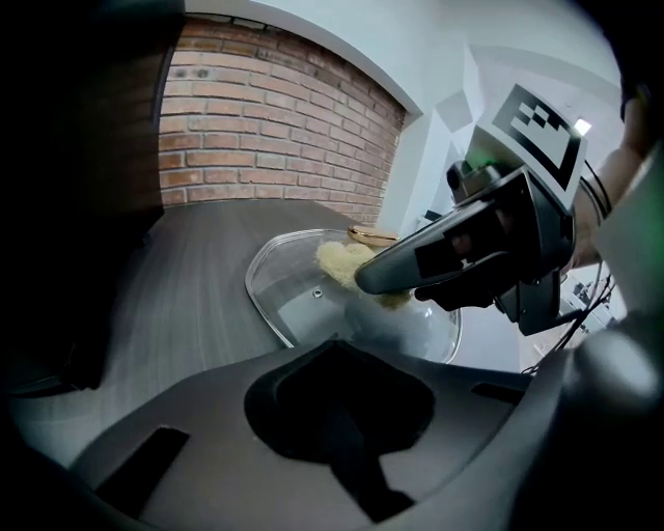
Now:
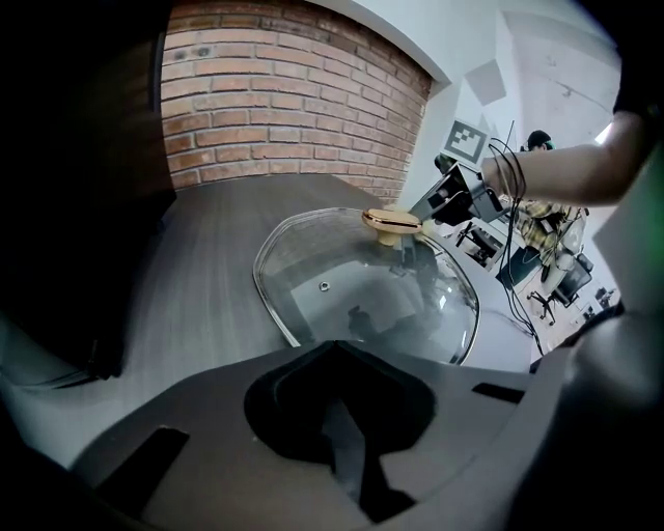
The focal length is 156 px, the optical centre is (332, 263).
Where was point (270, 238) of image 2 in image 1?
[260, 253]
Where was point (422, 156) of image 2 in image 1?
[397, 182]
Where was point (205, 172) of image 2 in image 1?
[192, 192]
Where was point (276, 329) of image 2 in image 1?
[271, 335]
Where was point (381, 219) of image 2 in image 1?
[365, 233]
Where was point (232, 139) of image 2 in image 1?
[221, 162]
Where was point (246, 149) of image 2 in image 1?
[233, 173]
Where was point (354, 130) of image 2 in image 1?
[335, 159]
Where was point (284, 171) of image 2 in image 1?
[269, 196]
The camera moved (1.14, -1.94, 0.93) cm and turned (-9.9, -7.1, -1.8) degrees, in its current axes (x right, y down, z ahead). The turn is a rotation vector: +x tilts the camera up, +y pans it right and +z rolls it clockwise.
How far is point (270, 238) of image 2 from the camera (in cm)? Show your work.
Match in image 1: (260, 253)
Lens distortion: small
With the camera's turn undone = (260, 253) rotated by (9.9, 7.1, 1.8) degrees = (282, 225)
Parallax in y = 225 - 238 = -13 px
Pixels from centre = 225 - 263 = -38 px
Depth = (focal length · move down - pixels from centre · move ahead) / parallax = (156 · (-1.94) - (-38) · 0.93) / (-13) = (-302.64 - (-35.34)) / (-13) = -267.3 / (-13) = 20.6 cm
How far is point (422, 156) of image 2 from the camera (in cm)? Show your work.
Match in image 1: (397, 182)
Lens distortion: too large to triangulate
Depth ≈ 75.2 cm
